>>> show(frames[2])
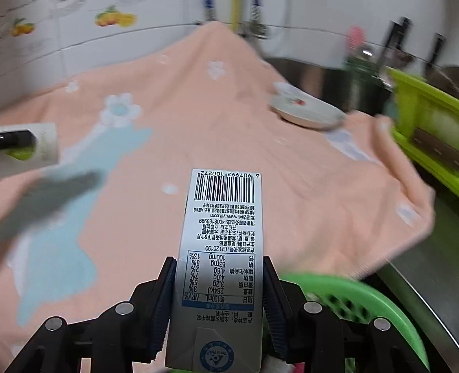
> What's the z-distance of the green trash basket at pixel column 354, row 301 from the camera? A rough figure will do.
Approximately 9 inches
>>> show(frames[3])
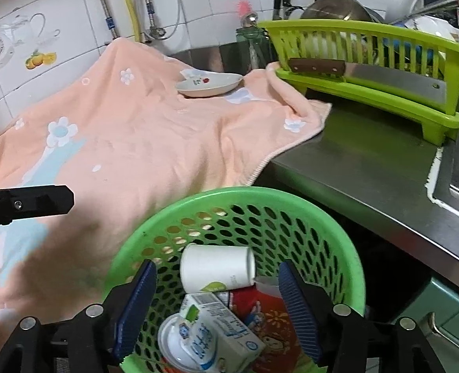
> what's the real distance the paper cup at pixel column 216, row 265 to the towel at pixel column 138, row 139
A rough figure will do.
Approximately 11 inches
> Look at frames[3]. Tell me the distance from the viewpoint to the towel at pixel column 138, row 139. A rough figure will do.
Approximately 17 inches
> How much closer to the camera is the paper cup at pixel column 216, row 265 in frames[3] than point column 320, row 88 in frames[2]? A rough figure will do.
12 inches
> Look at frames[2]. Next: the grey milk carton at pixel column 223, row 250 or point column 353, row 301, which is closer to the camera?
The grey milk carton at pixel column 223, row 250
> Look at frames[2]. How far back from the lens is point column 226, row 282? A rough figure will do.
Approximately 4 inches
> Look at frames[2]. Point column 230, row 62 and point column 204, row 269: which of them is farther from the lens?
Point column 230, row 62
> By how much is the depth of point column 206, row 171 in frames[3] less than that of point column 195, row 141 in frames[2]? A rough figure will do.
4 inches
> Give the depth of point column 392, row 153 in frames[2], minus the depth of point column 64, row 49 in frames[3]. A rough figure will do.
-6 inches
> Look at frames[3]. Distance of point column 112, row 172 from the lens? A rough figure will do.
Approximately 14 inches
